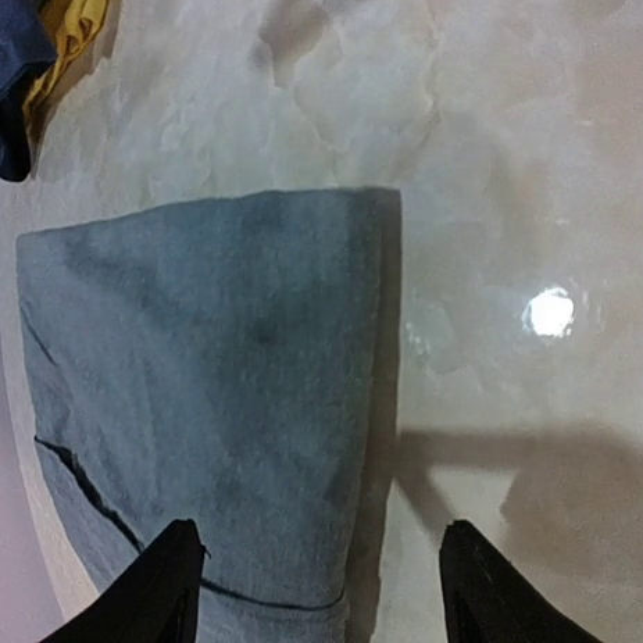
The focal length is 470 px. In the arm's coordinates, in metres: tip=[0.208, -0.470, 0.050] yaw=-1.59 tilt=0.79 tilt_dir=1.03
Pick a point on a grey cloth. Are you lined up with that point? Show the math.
Grey cloth: pixel (200, 333)
Where the gripper would land, going straight down: (421, 480)
Gap right in the image ≈ -0.053 m
Gap up in the image ≈ 0.041 m
Image right, in the arm's axes = (cos(yaw), sin(yaw)) = (cos(-1.59), sin(-1.59)) = (-0.019, -1.000)
Image up, in the arm's axes = (-sin(yaw), cos(yaw)) = (1.000, -0.019)
Move = gap right · image right + gap up · image up = -0.053 · (-0.019, -1.000) + 0.041 · (1.000, -0.019) = (0.042, 0.052) m
Target = tip + move = (0.208, -0.470) + (0.042, 0.052) = (0.250, -0.418) m
Length of the move = √(0.042² + 0.052²) = 0.067 m
Lined up (within 0.02 m)? 0.067 ≥ 0.02, so no
